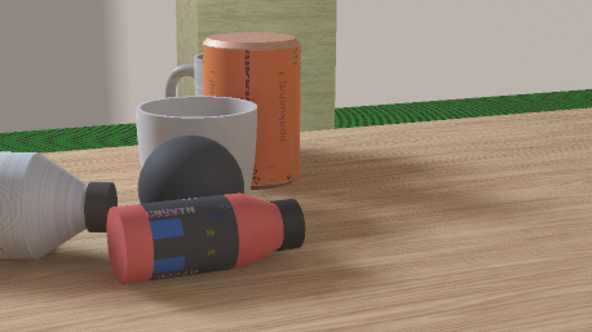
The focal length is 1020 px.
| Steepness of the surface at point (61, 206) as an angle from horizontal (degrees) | 76 |
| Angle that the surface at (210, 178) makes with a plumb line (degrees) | 24 |
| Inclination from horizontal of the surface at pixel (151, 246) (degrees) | 79 |
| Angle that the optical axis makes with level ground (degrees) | 14 |
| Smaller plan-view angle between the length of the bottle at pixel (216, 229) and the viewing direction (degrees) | 65 |
